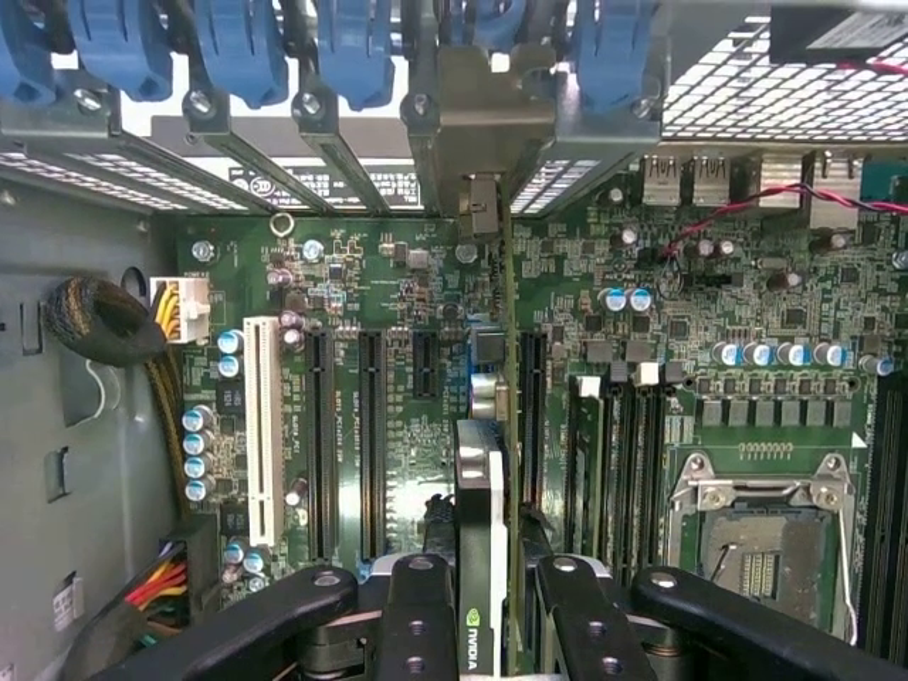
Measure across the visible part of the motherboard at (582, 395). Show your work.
Real size ≈ 27.3 cm
Opposite edges: (185, 374), (873, 412)
Size in pixels = √((873 − 185)² + (412 − 374)²) = 689 px
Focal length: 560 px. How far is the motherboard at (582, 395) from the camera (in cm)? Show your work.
Depth = focal length × real size ÷ size in pixels = 560 × 27.3 ÷ 689 = 22.2 cm
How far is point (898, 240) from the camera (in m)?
0.22
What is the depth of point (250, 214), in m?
0.21
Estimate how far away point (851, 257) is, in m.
0.22
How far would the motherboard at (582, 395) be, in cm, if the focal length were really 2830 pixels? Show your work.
Depth = focal length × real size ÷ size in pixels = 2830 × 27.3 ÷ 689 = 112.1 cm
